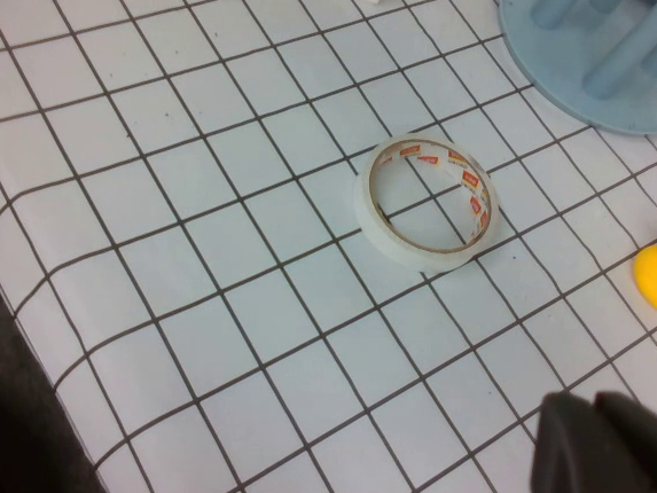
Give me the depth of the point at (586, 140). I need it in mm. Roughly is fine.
About 500 mm.
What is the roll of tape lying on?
A white cloth with grid lines
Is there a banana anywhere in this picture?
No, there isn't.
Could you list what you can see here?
I can see a roll of tape, part of a blue object, and part of a yellow object on a white cloth with a dark grid.
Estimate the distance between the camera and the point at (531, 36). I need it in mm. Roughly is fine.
About 523 mm.
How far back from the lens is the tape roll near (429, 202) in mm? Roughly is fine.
About 436 mm.
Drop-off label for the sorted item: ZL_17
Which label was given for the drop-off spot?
ZL_17
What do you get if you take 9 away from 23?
14
